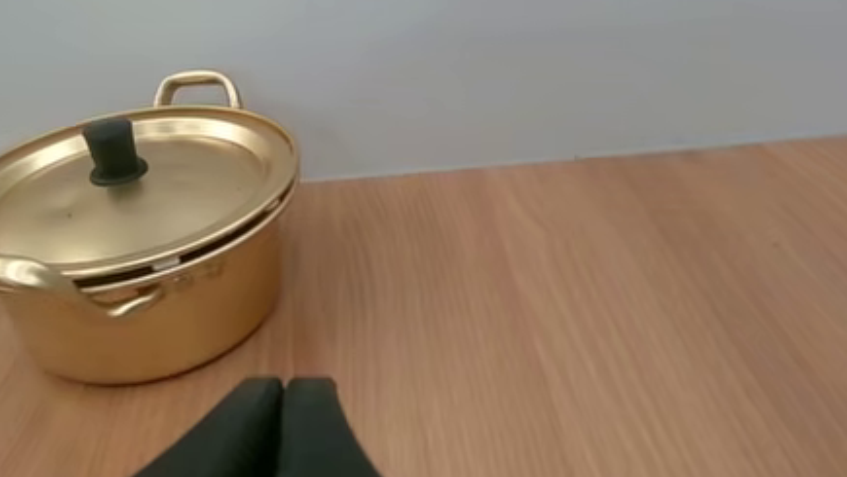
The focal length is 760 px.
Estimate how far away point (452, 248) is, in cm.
42.0
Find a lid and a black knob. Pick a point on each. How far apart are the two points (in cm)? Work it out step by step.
Lid: at (125, 191), depth ≈ 34.7 cm
Black knob: at (111, 141), depth ≈ 35.0 cm
Offset across the image ≈ 2.5 cm
Depth offset = 35.0 - 34.7 = 0.3 cm
Straight-line distance = √(offset across the image² + depth offset²) = √(2.5² + 0.3²) = 2.5 cm
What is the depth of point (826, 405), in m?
0.30
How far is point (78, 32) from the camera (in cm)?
45.6
